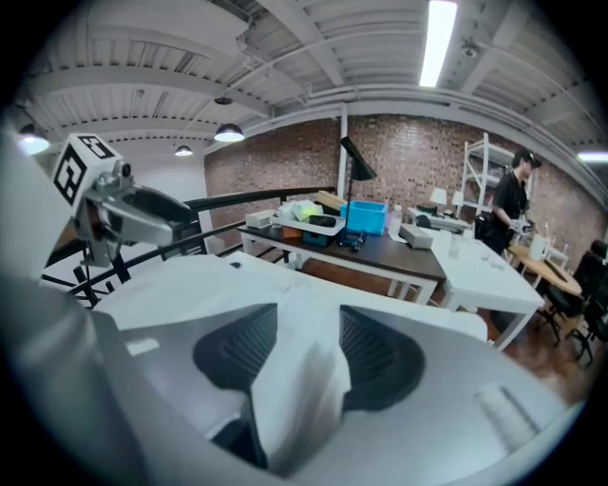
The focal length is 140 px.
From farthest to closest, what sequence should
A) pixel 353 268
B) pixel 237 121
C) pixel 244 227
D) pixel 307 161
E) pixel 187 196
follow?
1. pixel 187 196
2. pixel 237 121
3. pixel 307 161
4. pixel 244 227
5. pixel 353 268

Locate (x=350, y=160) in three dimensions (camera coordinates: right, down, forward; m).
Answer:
(0.820, -1.396, 2.400)

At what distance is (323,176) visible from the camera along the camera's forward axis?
2.751 metres

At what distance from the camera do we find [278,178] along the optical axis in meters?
3.296

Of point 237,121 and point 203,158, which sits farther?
point 203,158

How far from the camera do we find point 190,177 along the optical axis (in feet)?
14.552

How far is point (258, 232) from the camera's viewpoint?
88.8 centimetres

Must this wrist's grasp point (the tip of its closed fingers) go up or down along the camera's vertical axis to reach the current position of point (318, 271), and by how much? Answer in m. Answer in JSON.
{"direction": "down", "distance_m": 0.394}

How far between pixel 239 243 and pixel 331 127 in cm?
270.2

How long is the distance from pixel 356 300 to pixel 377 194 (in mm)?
2472

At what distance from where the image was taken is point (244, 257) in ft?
1.833

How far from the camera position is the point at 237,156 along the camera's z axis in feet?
12.396

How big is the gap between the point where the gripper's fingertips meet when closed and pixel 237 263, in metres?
0.484

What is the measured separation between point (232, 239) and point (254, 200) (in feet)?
15.229

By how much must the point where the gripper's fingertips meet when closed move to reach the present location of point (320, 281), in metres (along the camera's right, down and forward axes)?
(0.053, 0.085, 0.319)

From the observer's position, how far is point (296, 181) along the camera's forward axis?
3.079 metres

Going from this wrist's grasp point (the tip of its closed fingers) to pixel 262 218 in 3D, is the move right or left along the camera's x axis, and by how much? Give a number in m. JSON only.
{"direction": "left", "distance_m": 0.279}

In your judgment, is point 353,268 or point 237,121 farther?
point 237,121

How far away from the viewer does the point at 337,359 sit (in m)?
0.209

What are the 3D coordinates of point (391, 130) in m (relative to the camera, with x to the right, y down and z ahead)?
(1.456, -1.791, 1.868)

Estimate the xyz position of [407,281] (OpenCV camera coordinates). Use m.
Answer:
(0.419, 0.186, 0.505)

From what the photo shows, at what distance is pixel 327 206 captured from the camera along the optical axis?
1067 mm

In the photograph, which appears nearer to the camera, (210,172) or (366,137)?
(366,137)

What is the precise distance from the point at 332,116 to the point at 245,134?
2.535 m

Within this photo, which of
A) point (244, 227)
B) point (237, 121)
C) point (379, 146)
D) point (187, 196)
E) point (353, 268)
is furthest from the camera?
point (187, 196)

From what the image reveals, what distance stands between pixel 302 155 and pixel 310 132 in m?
0.506

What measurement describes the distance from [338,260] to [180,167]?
6.380 metres
